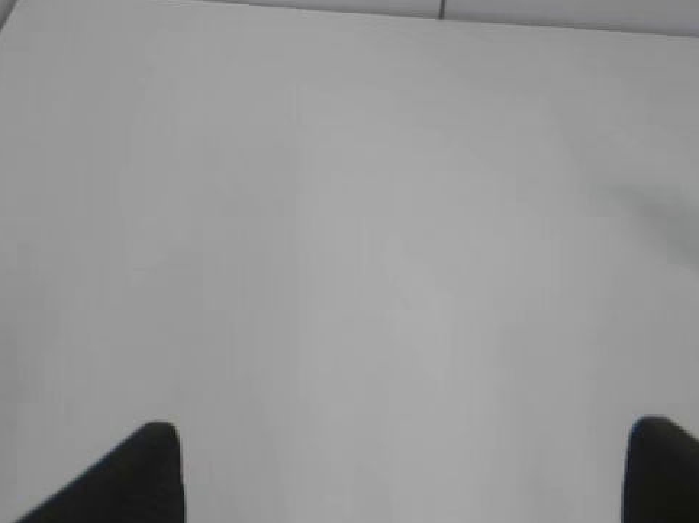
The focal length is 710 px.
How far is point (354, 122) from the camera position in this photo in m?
0.586

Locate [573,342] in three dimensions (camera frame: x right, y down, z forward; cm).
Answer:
(14.4, 5.2, 45.2)

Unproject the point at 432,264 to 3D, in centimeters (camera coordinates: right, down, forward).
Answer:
(5.8, 0.2, 48.8)

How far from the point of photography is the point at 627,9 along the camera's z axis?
73.1 centimetres

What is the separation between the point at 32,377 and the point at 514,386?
0.905 ft

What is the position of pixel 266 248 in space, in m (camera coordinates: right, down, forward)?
(-0.056, -0.009, 0.487)

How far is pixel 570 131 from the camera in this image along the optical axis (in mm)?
603

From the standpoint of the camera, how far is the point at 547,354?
0.444 meters

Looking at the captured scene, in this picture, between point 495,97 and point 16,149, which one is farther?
point 495,97

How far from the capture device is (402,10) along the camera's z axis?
705 millimetres

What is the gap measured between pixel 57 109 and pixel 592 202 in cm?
41.8

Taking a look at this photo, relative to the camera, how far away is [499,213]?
52.7 centimetres

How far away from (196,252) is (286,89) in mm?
197

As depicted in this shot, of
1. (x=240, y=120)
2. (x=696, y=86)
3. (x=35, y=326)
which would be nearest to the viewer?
(x=35, y=326)

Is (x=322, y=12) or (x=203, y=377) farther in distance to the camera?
(x=322, y=12)

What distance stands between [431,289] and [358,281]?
0.160 feet

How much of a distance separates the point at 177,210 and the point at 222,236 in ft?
0.132

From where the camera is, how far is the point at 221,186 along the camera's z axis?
1.719 ft

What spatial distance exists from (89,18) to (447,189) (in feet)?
1.184

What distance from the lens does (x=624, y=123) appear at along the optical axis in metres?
0.617

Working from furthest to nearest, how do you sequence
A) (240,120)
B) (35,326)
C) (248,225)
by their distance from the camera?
(240,120), (248,225), (35,326)

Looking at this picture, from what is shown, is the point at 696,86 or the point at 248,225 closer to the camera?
the point at 248,225

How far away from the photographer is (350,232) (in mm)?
503
